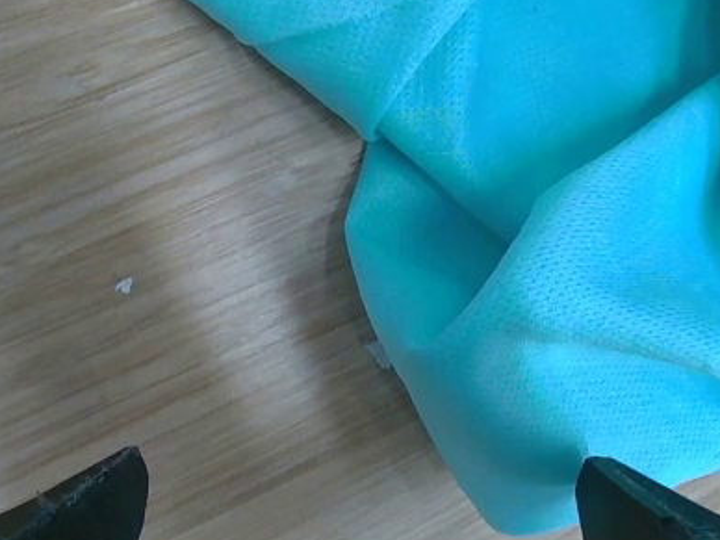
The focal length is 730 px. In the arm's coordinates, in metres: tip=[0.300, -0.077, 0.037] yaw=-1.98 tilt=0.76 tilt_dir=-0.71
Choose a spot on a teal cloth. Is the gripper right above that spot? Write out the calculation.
Teal cloth: pixel (661, 231)
Going straight down, the gripper lands at: (337, 438)
Gap right in the picture ≈ 0.059 m
Gap up in the picture ≈ 0.048 m
Picture right, in the arm's axes = (cos(yaw), sin(yaw)) = (cos(-1.98), sin(-1.98)) = (-0.398, -0.917)
Picture up, in the arm's axes = (-sin(yaw), cos(yaw)) = (0.917, -0.398)
Move = gap right × picture right + gap up × picture up = 0.059 × (-0.398, -0.917) + 0.048 × (0.917, -0.398) = (0.021, -0.073) m
Goal = tip + move = (0.300, -0.077) + (0.021, -0.073) = (0.321, -0.150) m
Distance to move = √(0.021² + (-0.073)²) = 0.076 m
Lined up (within 0.02 m)? 0.076 ≥ 0.02, so no
